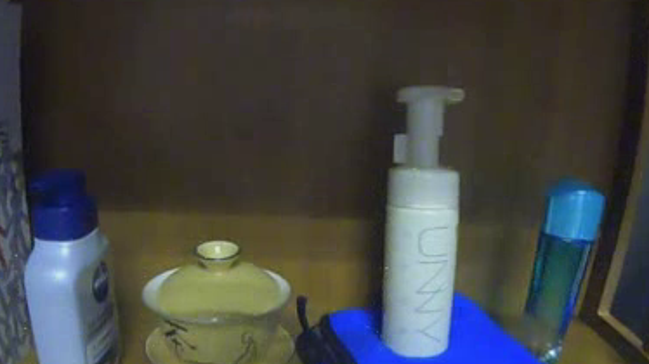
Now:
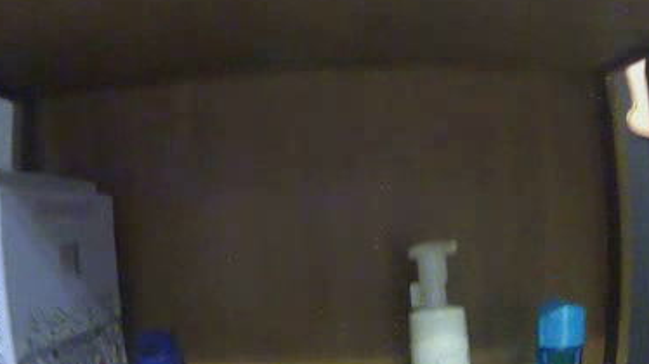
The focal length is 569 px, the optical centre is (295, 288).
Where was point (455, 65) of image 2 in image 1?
out of view
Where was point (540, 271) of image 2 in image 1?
[545, 145]
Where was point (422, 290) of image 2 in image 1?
[409, 143]
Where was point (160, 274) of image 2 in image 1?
[75, 106]
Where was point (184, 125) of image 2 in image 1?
out of view
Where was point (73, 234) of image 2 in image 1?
out of view
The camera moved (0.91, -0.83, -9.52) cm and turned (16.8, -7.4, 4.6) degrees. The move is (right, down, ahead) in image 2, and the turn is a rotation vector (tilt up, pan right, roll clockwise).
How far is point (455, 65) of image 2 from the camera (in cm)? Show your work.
Same point in image 1: out of view, so can't triangulate
Depth by eye ≈ 43.5 cm
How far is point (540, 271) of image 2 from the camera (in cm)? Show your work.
Same point in image 1: (545, 145)
Lens distortion: too large to triangulate
Depth by eye ≈ 47.3 cm
